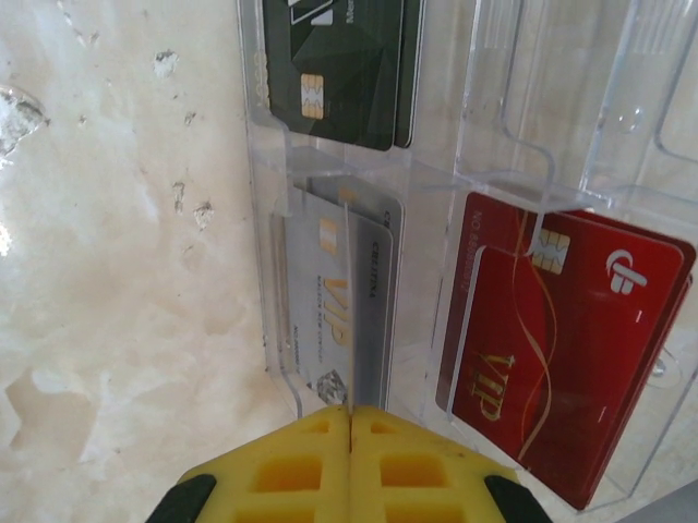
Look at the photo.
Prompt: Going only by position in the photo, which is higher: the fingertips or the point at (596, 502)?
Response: In the photo, the fingertips appear higher than the point at (596, 502).

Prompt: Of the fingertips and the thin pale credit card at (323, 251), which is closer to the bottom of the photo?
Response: The fingertips are closer to the bottom edge than the thin pale credit card at (323, 251).

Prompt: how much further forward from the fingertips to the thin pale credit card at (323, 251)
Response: 57 millimetres ahead.

